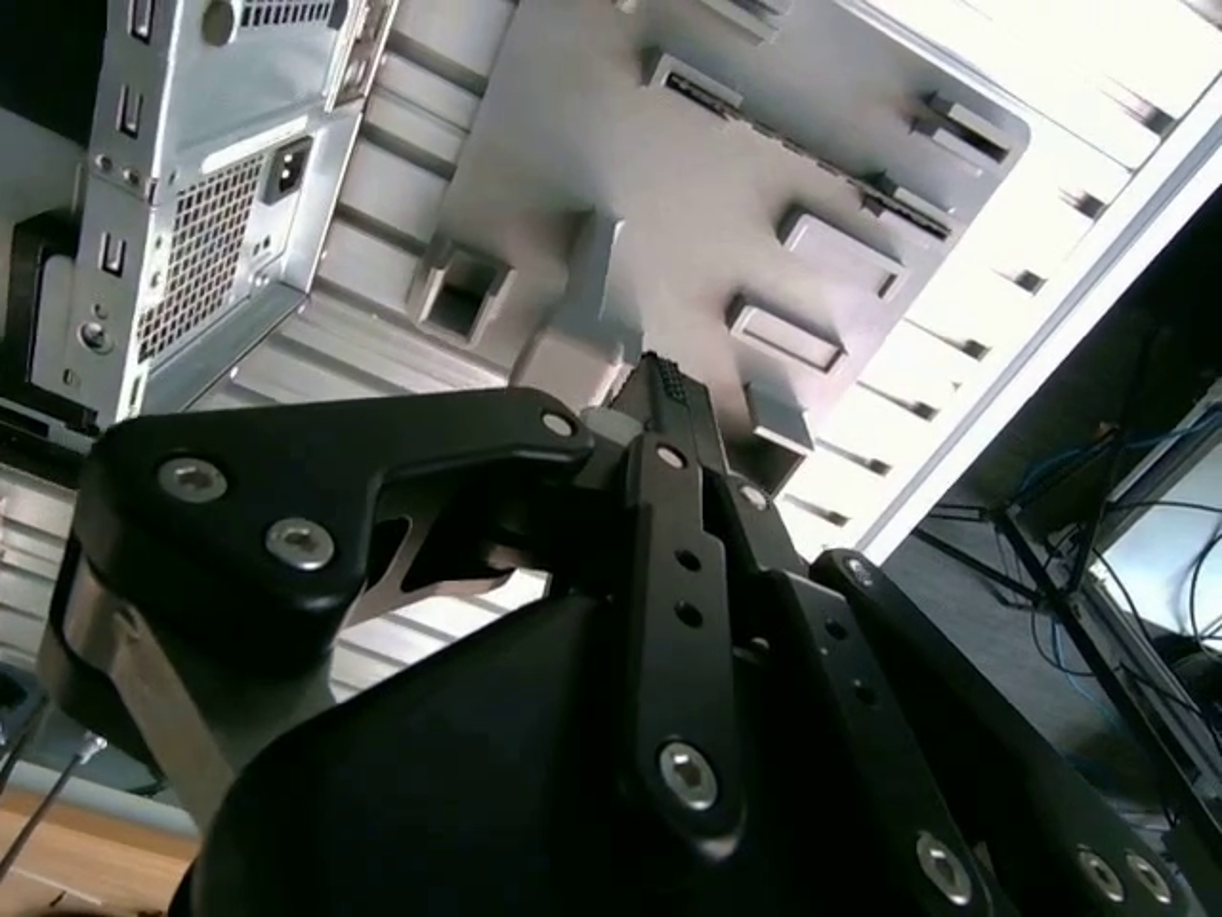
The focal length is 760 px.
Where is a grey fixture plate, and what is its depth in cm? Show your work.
Location: (575, 134)
Edge pixels: (480, 114), (925, 282)
Apparent span = sqrt((925 - 480)**2 + (282 - 114)**2) = 476 px
Actual span ~ 21.6 cm
Distance from the camera = focal length * actual span / apparent span = 760 * 21.6 / 476 = 34.5 cm
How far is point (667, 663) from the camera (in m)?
0.077
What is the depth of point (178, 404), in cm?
26.7
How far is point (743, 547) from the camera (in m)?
0.115
